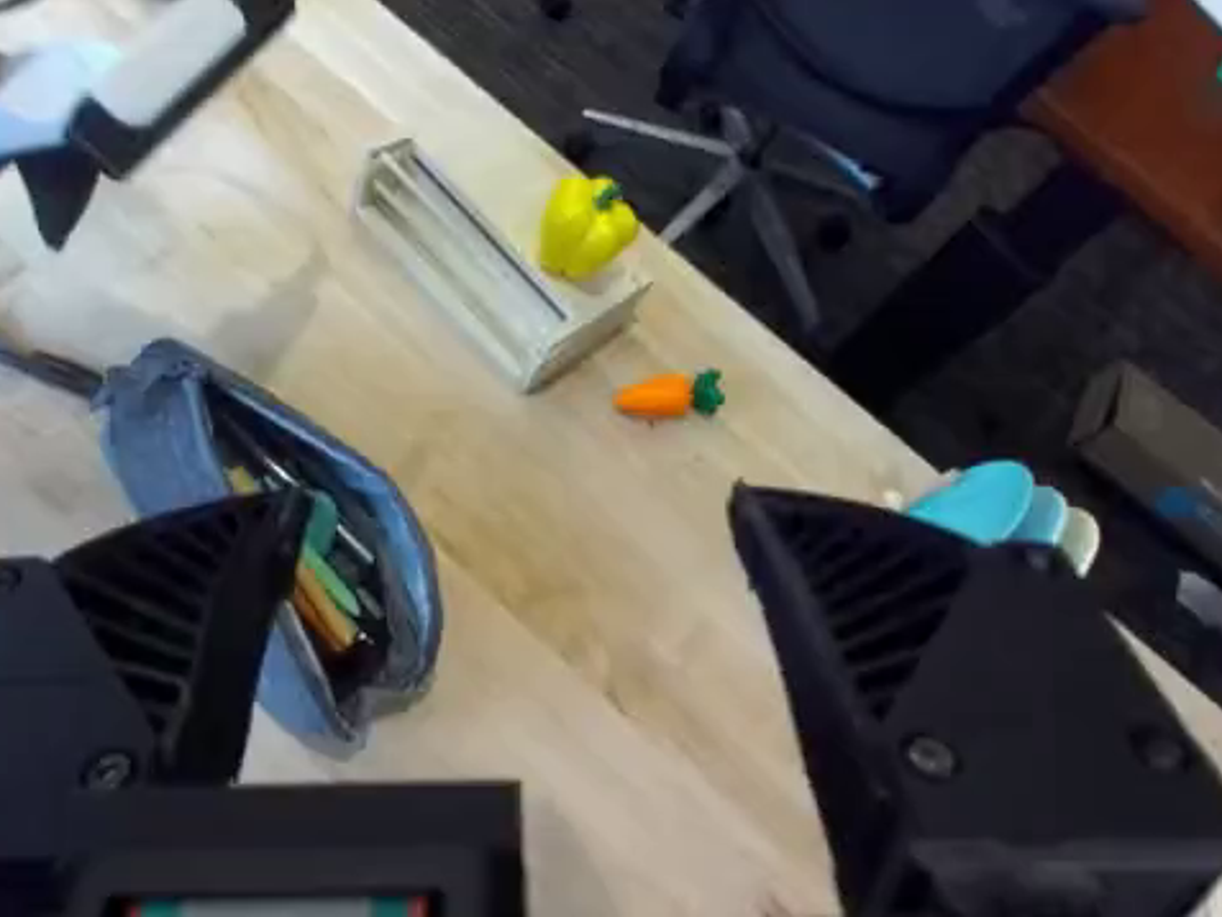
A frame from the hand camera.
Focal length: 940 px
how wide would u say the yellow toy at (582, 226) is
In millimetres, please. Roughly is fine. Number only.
62

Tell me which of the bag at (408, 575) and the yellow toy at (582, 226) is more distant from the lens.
yellow toy

